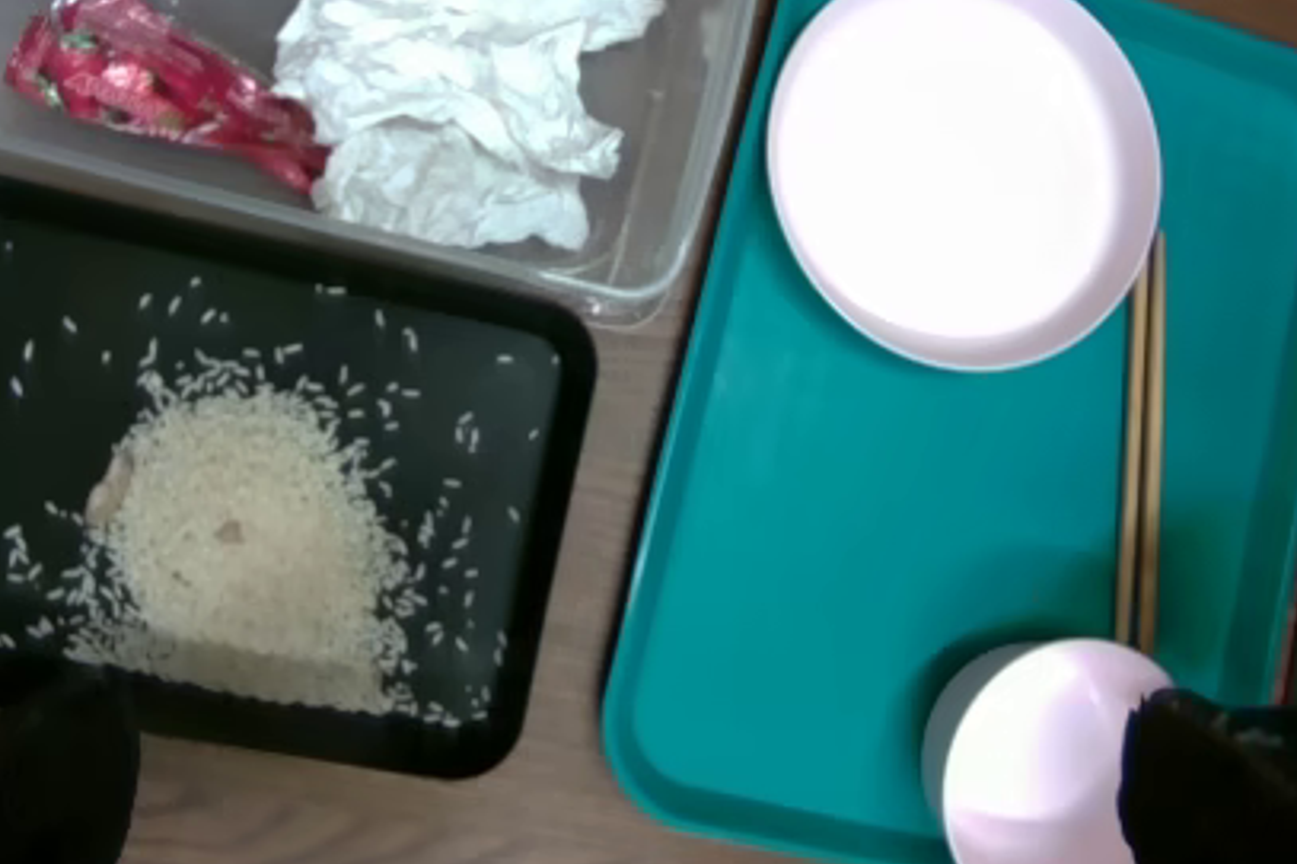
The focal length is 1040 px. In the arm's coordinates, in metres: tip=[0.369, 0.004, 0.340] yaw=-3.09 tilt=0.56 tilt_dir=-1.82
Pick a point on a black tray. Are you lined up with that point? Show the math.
Black tray: at (4, 253)
Where the gripper would land: (477, 507)
Offset right in the image ≈ -0.189 m
Offset up in the image ≈ 0.100 m
Image right, in the arm's axes = (cos(yaw), sin(yaw)) = (cos(-3.09), sin(-3.09)) = (-0.999, -0.052)
Image up, in the arm's axes = (-sin(yaw), cos(yaw)) = (0.052, -0.999)
Move = offset right × image right + offset up × image up = -0.189 × (-0.999, -0.052) + 0.100 × (0.052, -0.999) = (0.194, -0.090) m
New position = tip + move = (0.369, 0.004) + (0.194, -0.090) = (0.563, -0.086) m
Length of the move = √(0.194² + (-0.090)²) = 0.214 m
Lined up (within 0.02 m)? 0.214 ≥ 0.02, so no
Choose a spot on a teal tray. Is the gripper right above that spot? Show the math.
Teal tray: at (881, 508)
Where the gripper would land: (477, 507)
Offset right in the image ≈ 0.179 m
Offset up in the image ≈ 0.000 m
Image right, in the arm's axes = (cos(yaw), sin(yaw)) = (cos(-3.09), sin(-3.09)) = (-0.999, -0.052)
Image up, in the arm's axes = (-sin(yaw), cos(yaw)) = (0.052, -0.999)
Move = offset right × image right + offset up × image up = 0.179 × (-0.999, -0.052) + 0.000 × (0.052, -0.999) = (-0.179, -0.009) m
New position = tip + move = (0.369, 0.004) + (-0.179, -0.009) = (0.190, -0.005) m
Length of the move = √((-0.179)² + (-0.009)²) = 0.179 m
Lined up (within 0.02 m)? 0.179 ≥ 0.02, so no
